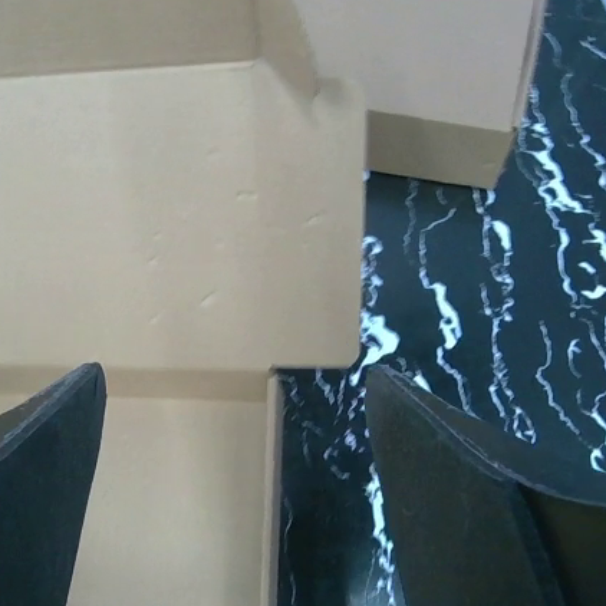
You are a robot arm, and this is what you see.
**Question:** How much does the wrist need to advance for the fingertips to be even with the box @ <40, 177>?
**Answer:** 18.5 cm.

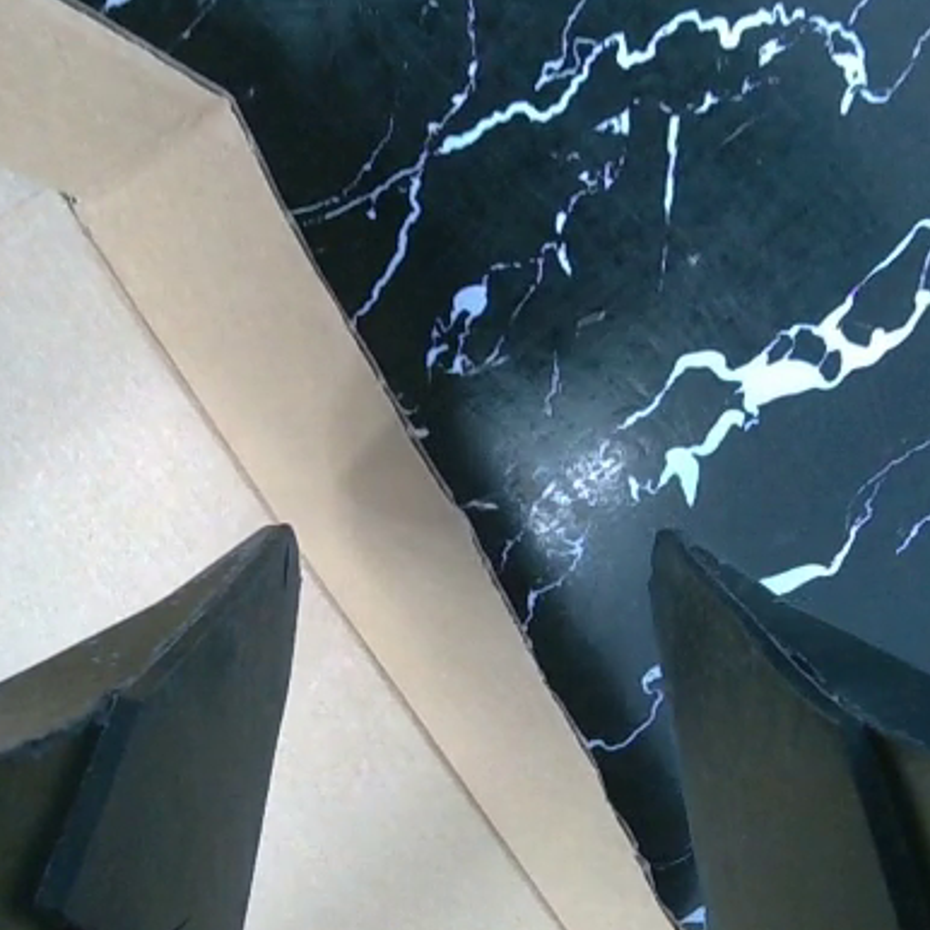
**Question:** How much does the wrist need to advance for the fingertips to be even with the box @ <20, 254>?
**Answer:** 5.1 cm.

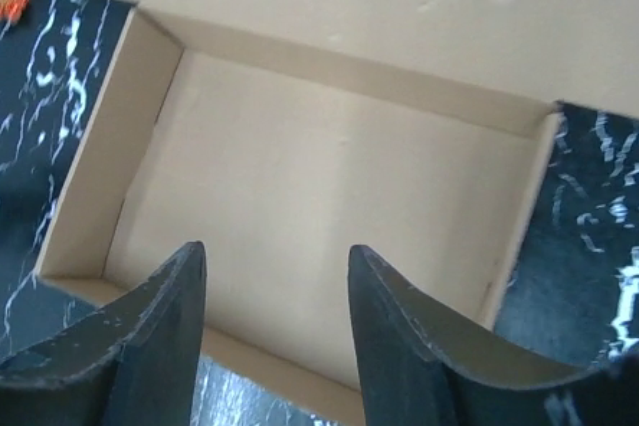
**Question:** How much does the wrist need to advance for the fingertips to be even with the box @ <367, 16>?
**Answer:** 17.2 cm.

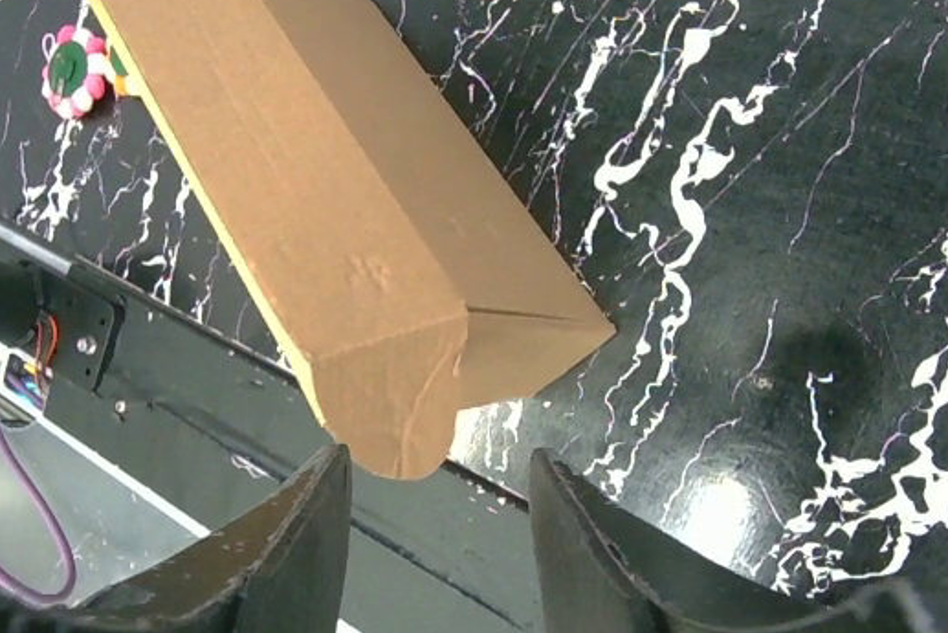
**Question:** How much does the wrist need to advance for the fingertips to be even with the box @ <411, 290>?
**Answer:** 7.2 cm.

